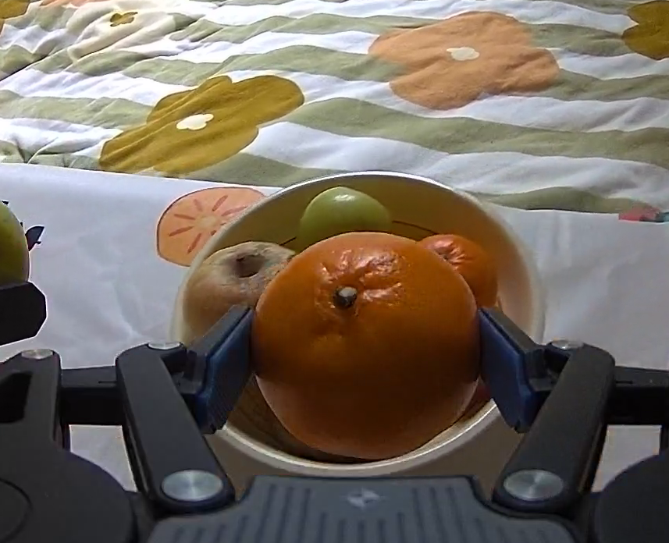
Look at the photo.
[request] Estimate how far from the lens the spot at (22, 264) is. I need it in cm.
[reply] Around 17.4 centimeters.
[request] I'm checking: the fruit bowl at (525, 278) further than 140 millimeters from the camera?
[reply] Yes.
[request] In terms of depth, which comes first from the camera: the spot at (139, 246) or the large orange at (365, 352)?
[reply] The large orange at (365, 352).
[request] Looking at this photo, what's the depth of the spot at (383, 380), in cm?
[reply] Around 11.6 centimeters.
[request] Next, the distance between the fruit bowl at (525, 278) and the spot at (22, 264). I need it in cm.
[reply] Around 23.8 centimeters.
